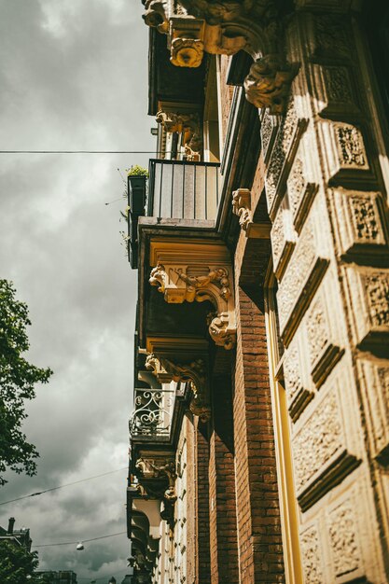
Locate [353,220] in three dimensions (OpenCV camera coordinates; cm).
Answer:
(72, -32, 275)

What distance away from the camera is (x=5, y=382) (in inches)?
794

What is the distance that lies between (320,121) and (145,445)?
12.7 meters

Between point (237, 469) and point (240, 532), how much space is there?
27.6 inches

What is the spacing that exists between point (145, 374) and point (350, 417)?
2003 cm

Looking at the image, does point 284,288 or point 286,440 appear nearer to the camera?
point 284,288

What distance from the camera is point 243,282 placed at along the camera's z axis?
6516 mm

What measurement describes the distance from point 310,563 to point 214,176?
18.9 ft

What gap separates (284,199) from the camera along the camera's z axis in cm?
355

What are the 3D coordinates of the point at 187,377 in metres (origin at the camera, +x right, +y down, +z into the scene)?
(-0.11, 1.23, 8.74)

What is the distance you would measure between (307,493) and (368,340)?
2.78ft

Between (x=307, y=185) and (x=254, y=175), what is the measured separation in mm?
3038

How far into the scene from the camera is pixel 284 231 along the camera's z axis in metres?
3.41

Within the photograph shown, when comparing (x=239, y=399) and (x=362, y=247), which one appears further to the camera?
(x=239, y=399)

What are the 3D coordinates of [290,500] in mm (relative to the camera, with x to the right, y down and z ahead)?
(826, 1792, 5195)

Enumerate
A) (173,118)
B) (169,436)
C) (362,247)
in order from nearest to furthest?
(362,247)
(173,118)
(169,436)

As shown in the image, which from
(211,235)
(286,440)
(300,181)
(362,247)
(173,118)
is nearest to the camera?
(362,247)

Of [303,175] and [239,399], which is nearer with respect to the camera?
[303,175]

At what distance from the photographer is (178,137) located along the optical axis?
13.9 meters

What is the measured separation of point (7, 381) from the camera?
20.2m

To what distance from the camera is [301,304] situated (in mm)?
3043

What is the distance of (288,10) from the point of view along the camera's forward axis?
12.1ft

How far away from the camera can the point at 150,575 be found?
2773 cm
